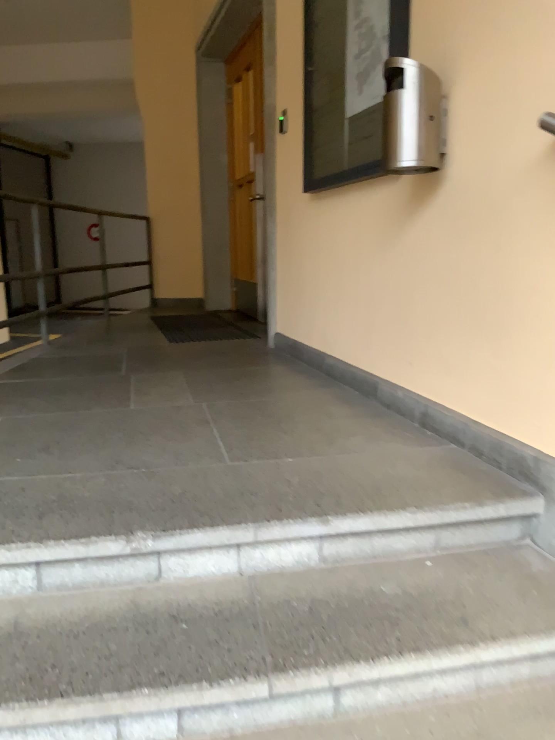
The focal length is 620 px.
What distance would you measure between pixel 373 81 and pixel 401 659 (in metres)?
2.01

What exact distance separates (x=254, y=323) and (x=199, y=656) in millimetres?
3879

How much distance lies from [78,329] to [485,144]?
362 centimetres

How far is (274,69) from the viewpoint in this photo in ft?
11.6

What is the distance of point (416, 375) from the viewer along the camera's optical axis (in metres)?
2.25

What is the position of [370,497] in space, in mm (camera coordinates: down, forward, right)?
(344, 1573, 238)

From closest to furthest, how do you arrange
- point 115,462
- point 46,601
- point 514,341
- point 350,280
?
point 46,601
point 514,341
point 115,462
point 350,280

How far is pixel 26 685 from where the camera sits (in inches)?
44.5

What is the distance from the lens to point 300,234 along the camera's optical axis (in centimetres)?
351

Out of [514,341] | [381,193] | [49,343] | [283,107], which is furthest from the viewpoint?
[49,343]

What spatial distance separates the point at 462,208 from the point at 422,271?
0.32 meters

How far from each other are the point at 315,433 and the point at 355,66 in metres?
1.48

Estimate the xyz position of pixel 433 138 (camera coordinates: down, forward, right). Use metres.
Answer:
(-0.67, 1.87, 0.48)

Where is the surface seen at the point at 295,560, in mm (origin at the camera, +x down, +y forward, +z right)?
(477, 1484, 44)

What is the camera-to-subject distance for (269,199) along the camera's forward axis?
3.73 metres

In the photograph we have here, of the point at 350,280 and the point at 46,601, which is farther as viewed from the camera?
the point at 350,280

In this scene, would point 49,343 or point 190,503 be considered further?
point 49,343

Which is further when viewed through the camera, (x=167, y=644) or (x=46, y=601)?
(x=46, y=601)

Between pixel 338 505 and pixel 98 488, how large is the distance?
64cm

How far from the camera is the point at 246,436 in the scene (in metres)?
2.08

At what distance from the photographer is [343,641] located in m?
1.24

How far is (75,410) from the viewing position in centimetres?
242

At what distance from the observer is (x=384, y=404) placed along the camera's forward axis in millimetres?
2395
